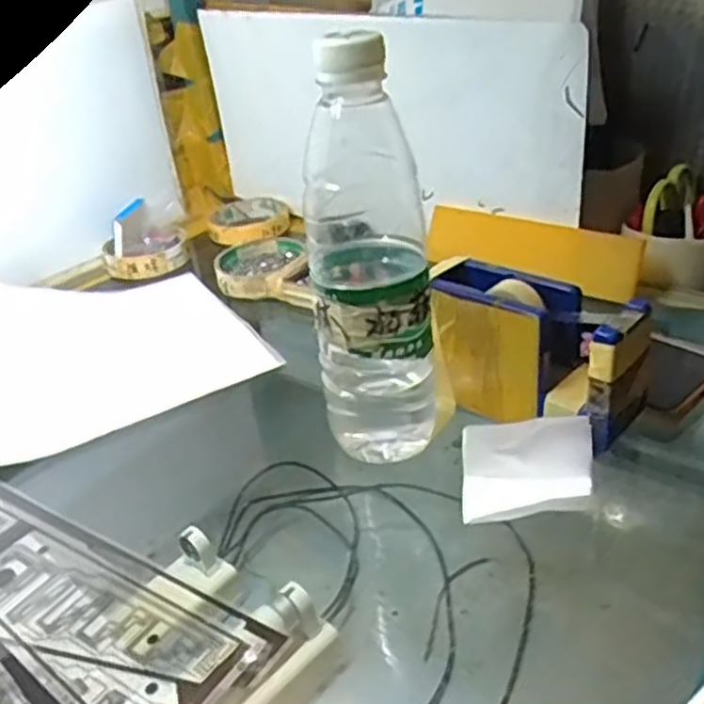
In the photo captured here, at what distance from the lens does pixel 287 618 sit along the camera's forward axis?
0.471 meters

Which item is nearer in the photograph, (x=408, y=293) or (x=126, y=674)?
(x=126, y=674)

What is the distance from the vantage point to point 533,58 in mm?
541

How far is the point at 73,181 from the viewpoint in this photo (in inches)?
28.98

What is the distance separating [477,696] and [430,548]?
0.428 ft

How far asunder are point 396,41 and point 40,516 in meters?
0.452

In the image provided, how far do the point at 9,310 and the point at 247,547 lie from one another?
274 millimetres

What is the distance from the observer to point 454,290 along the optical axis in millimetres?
428

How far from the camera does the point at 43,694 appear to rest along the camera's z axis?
1.035 ft

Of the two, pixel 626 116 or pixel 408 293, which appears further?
pixel 626 116

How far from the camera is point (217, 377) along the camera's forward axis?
21.12 inches

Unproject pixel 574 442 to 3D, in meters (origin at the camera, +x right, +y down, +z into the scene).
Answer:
(0.116, 0.047, 0.382)

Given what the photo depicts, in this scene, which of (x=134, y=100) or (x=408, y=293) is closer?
(x=408, y=293)

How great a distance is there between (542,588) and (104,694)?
0.343m

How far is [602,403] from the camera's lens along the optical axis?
384 millimetres

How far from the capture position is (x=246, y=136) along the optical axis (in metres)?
0.815

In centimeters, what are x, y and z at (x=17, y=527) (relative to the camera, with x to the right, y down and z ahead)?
(-18.7, 9.8, 40.9)

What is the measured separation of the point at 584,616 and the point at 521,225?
0.309m

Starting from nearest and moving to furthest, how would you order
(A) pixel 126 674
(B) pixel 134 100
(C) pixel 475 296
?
(A) pixel 126 674 < (C) pixel 475 296 < (B) pixel 134 100

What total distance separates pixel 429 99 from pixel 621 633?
0.440 meters

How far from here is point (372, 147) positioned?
380 mm

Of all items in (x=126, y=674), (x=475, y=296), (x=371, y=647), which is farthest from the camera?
(x=371, y=647)

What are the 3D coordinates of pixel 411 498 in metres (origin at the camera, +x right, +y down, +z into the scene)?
(0.052, 0.126, 0.631)
